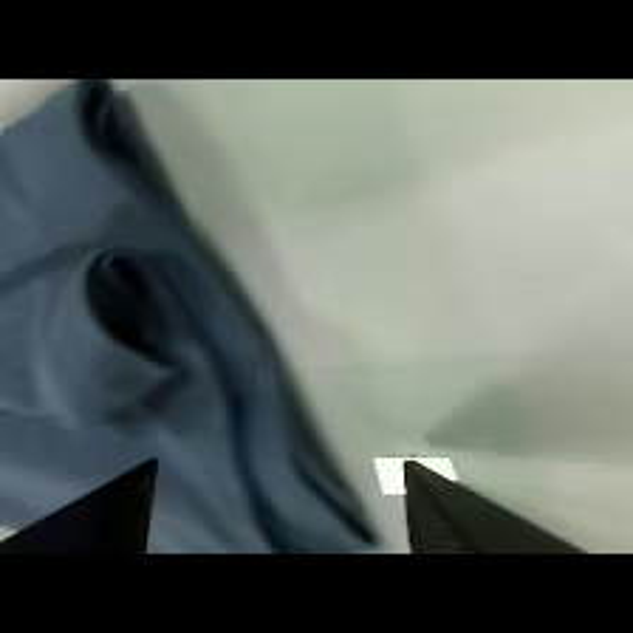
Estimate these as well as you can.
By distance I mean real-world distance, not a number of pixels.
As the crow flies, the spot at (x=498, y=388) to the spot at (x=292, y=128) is 8.0 cm.
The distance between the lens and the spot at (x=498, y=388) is 15.7 cm.
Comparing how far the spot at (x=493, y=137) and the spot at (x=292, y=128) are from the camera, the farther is the spot at (x=292, y=128).
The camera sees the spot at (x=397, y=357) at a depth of 16.9 cm.
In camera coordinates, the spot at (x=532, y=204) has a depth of 13.2 cm.
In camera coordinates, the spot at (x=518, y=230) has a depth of 13.6 cm.
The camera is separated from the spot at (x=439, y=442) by 17.7 cm.
